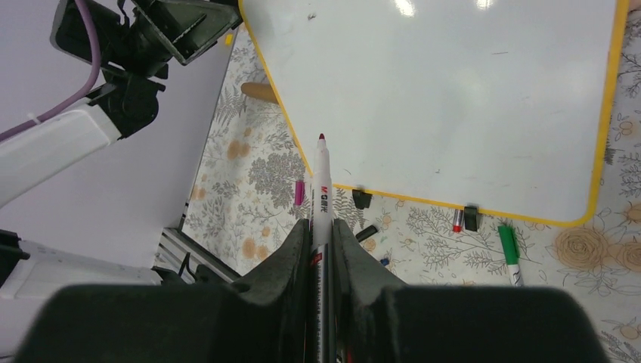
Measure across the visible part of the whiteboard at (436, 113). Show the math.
Physical span ~ 33.8 cm
Edge pixels: (284, 113), (608, 113)
Apparent span = 608 - 284 = 324 px
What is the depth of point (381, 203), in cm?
46.3
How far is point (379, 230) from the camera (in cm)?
45.8
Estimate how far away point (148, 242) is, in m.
0.84
